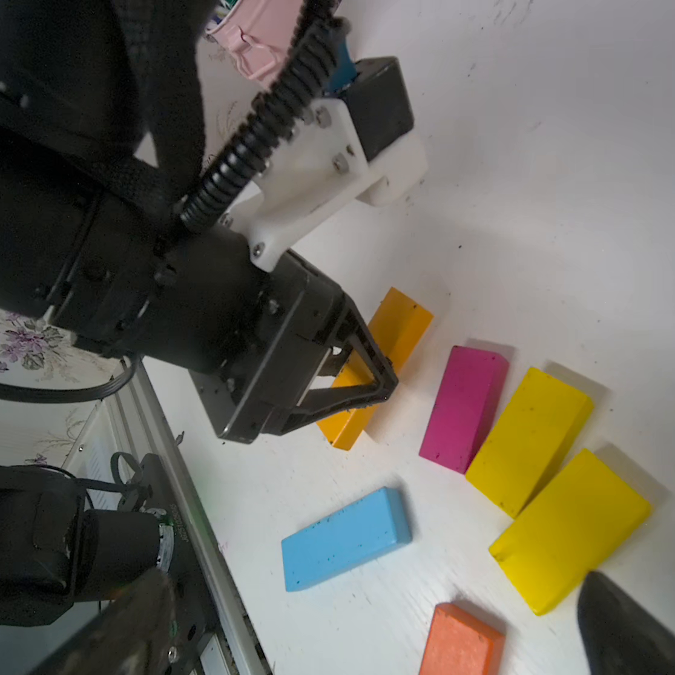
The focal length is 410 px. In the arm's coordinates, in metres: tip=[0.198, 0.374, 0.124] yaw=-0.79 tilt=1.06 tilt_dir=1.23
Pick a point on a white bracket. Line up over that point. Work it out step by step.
White bracket: pixel (315, 182)
Spot straight below the gripper: (521, 583)
Gap right in the image ~ -0.025 m
Gap up in the image ~ 0.138 m
Image right, in the arm's axes = (cos(yaw), sin(yaw)) = (cos(-0.79), sin(-0.79)) = (0.704, -0.710)
Image up, in the arm's axes = (-sin(yaw), cos(yaw)) = (0.710, 0.704)
Move = gap right * image right + gap up * image up = -0.025 * (0.704, -0.710) + 0.138 * (0.710, 0.704) = (0.080, 0.115) m
Target = tip + move = (0.198, 0.374) + (0.080, 0.115) = (0.278, 0.489) m
Distance to move = sqrt(0.080**2 + 0.115**2) = 0.140 m
Lined up already (within 0.02 m)? 0.140 >= 0.02, so no
